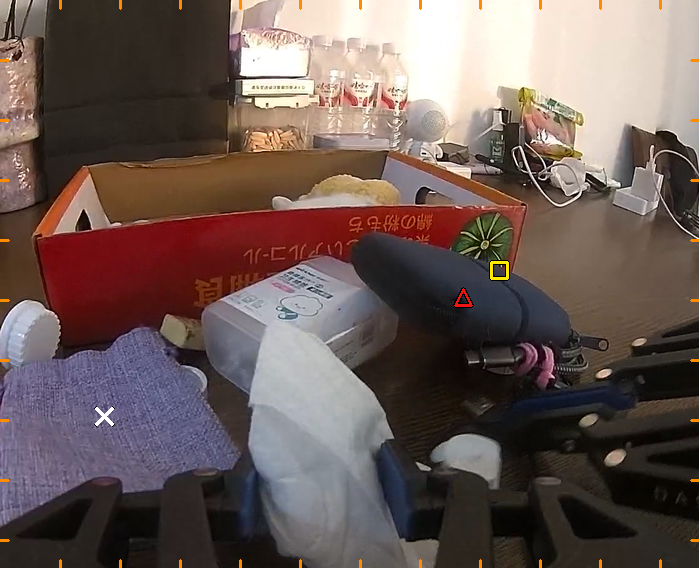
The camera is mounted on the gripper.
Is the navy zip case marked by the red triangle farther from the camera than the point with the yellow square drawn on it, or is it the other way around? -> point with the yellow square drawn on it
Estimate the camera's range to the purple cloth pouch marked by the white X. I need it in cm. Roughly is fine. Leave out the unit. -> 18
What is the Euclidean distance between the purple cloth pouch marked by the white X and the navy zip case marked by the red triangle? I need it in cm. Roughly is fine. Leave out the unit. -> 16
